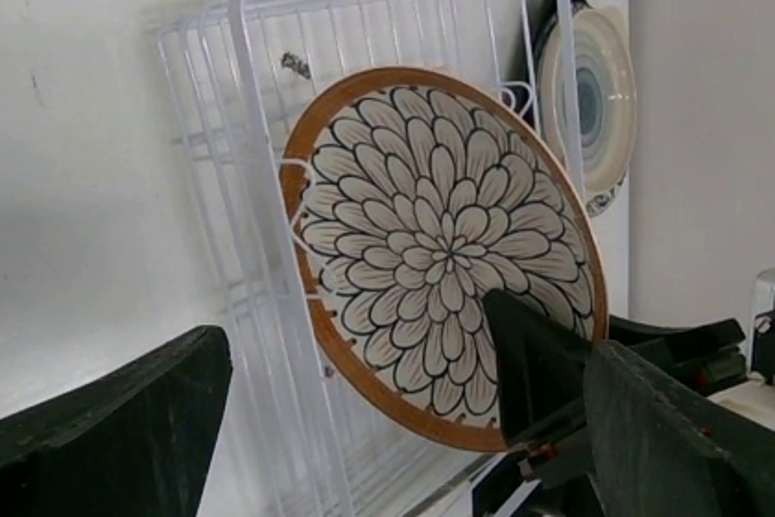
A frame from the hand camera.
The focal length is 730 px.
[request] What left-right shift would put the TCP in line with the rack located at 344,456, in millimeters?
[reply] 64 millimeters to the left
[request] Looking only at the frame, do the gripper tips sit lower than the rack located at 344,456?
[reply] No
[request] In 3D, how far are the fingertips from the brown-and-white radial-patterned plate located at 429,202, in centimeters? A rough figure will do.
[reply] Approximately 23 centimeters
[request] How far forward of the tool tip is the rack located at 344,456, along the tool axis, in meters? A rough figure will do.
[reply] Approximately 0.16 meters
